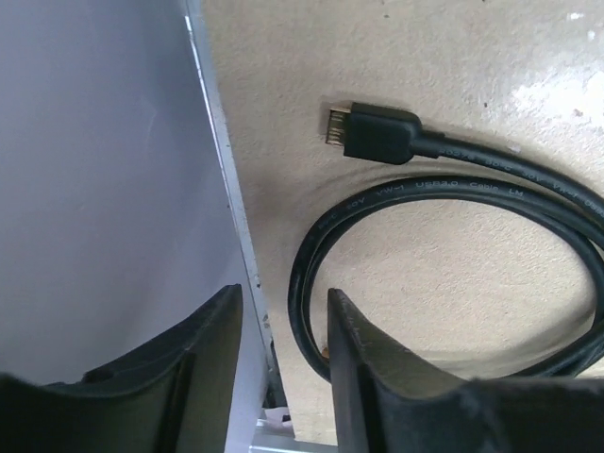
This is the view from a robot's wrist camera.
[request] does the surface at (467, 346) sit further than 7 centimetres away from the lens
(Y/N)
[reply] Y.
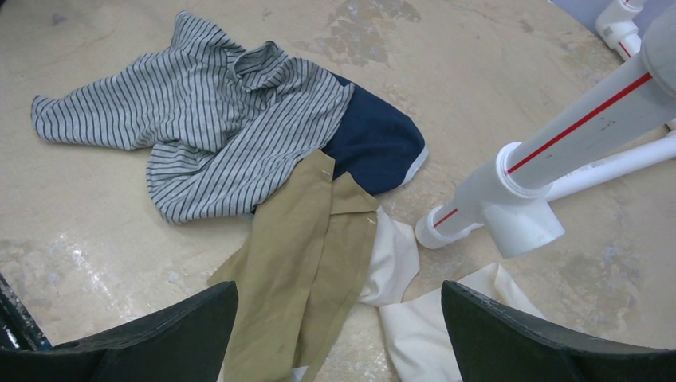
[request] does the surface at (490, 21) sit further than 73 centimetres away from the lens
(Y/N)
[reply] N.
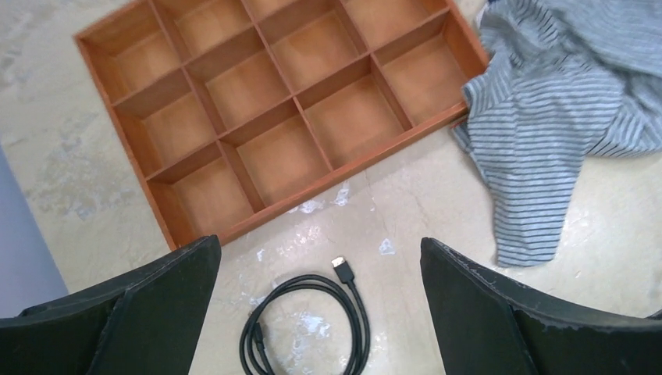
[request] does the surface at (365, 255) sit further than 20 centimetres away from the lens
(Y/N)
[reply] Y.
